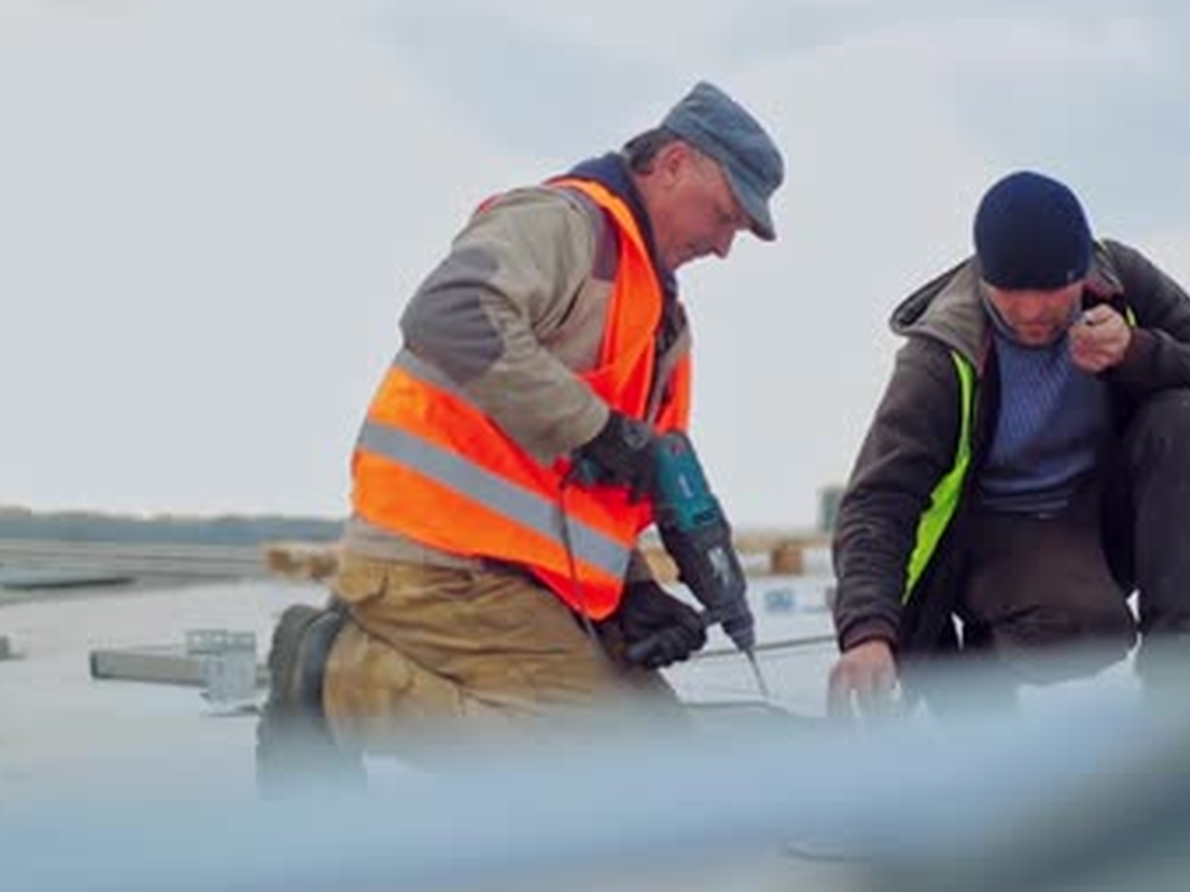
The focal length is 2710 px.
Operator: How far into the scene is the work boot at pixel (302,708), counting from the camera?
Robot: Approximately 4.10 m.
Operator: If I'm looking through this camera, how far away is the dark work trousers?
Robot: Approximately 4.50 m.
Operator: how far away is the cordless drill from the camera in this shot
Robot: Approximately 4.43 m.
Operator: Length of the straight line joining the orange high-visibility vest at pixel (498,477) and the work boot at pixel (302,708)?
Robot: Approximately 0.46 m.
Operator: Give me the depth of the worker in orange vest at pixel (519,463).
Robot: Approximately 4.21 m.
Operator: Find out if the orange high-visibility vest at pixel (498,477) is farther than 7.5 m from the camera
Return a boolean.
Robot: False
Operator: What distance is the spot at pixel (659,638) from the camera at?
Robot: Approximately 4.45 m.
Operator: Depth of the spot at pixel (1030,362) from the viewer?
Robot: Approximately 4.50 m.
